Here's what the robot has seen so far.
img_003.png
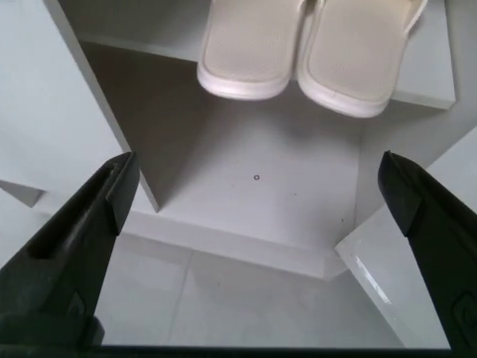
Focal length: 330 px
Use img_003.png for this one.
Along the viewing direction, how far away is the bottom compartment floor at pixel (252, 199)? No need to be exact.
roughly 458 mm

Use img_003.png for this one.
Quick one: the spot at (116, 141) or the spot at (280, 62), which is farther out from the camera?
the spot at (116, 141)

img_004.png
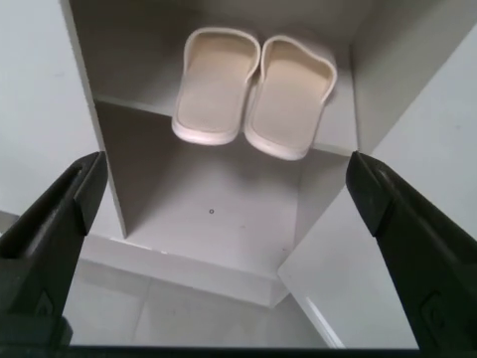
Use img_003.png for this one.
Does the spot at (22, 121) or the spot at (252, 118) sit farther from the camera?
the spot at (252, 118)

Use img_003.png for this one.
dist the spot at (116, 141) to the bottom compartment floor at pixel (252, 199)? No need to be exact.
roughly 213 mm

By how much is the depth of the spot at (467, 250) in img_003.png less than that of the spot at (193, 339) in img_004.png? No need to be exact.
493 mm

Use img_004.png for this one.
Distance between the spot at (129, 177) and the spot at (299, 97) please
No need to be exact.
roughly 325 mm

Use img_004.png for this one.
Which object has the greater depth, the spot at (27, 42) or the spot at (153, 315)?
the spot at (153, 315)

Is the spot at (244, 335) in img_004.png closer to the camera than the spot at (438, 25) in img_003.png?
nope

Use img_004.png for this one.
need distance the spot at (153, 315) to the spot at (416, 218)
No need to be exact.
roughly 580 mm

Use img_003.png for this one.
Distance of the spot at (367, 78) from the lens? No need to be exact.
roughly 243 mm

